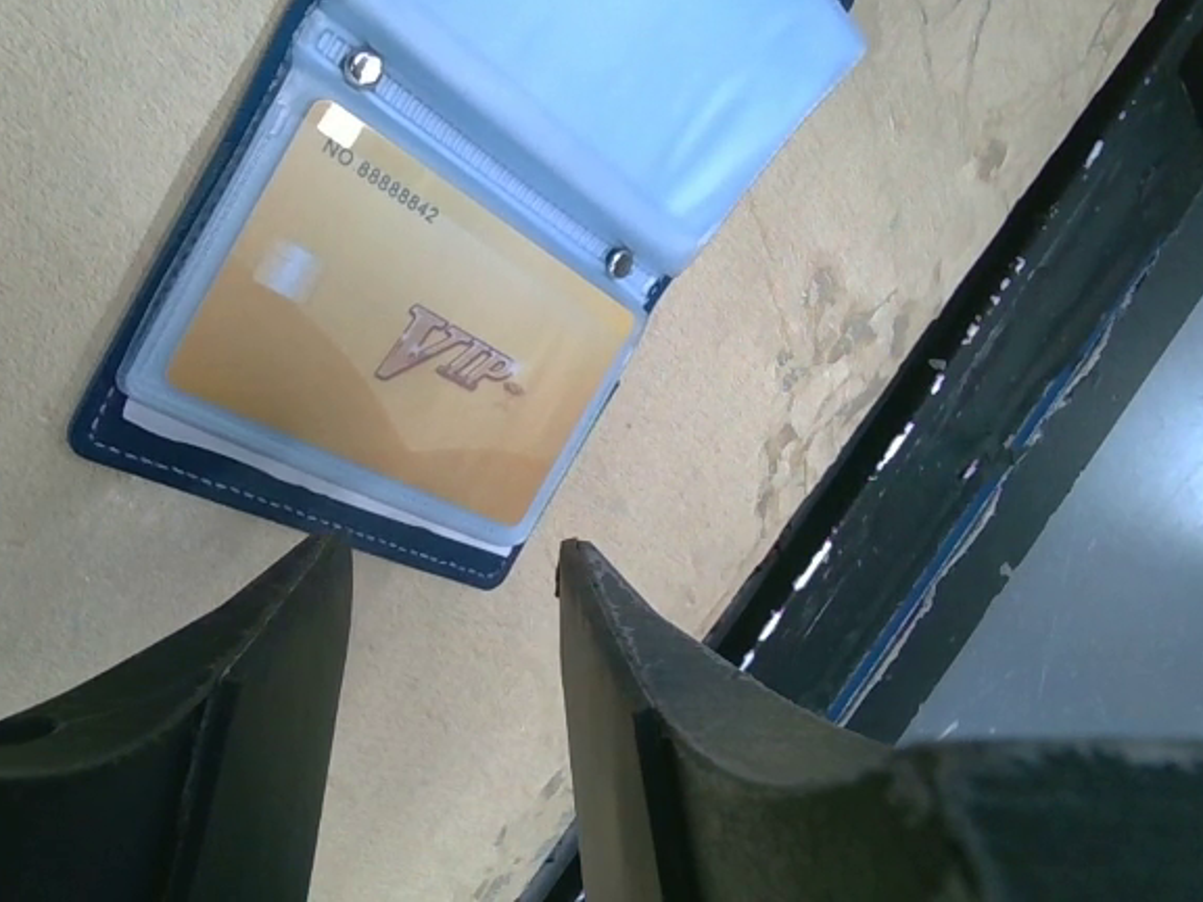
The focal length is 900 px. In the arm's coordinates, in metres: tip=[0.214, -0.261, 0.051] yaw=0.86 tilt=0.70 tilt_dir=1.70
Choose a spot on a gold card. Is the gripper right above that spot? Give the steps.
Gold card: at (397, 337)
Going straight down, the gripper lands at: (370, 478)
Gap right in the image ≈ 0.006 m
Gap up in the image ≈ 0.029 m
Image right, in the arm's axes = (cos(yaw), sin(yaw)) = (cos(0.86), sin(0.86)) = (0.652, 0.758)
Image up, in the arm's axes = (-sin(yaw), cos(yaw)) = (-0.758, 0.652)
Move = gap right × image right + gap up × image up = 0.006 × (0.652, 0.758) + 0.029 × (-0.758, 0.652) = (-0.018, 0.023) m
New position = tip + move = (0.214, -0.261) + (-0.018, 0.023) = (0.196, -0.238) m
Length of the move = √((-0.018)² + 0.023²) = 0.029 m
Lined up (within 0.02 m)? 0.029 ≥ 0.02, so no
